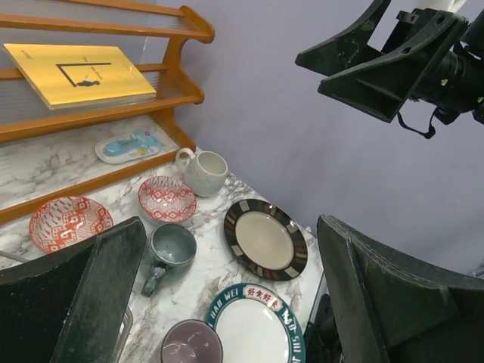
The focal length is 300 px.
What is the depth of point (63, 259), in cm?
9.0
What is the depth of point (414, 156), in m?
0.66
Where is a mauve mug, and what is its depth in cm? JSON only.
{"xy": [190, 342], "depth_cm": 45.5}
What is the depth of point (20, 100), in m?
0.48
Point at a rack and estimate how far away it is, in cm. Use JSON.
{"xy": [177, 90], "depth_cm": 70.4}
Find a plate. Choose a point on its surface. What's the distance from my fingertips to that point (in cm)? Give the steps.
Where the fingertips would meet: at (230, 222), depth ≈ 14.9 cm
Plate: at (265, 238), depth ≈ 71.5 cm
Ahead = object depth - fingertip depth = 71.5 - 14.9 = 56.6 cm
Right of the fingertips ≈ 5.6 cm
Down from the fingertips ≈ 10.9 cm
Distance = √(ahead² + right² + down²) = √(56.6² + 5.6² + 10.9²) = 57.9 cm
